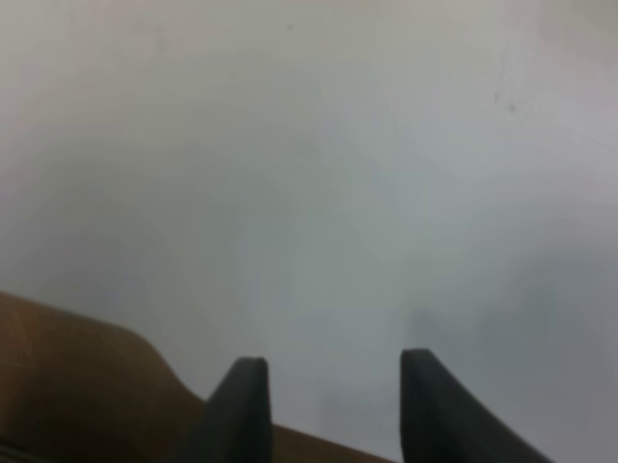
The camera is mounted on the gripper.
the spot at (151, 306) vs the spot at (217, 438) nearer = spot at (217, 438)
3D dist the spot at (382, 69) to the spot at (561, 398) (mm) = 222
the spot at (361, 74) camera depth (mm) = 379
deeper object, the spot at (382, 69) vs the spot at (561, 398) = spot at (382, 69)
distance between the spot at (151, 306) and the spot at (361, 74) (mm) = 194
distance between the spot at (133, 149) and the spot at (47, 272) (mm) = 87
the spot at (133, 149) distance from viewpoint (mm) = 361
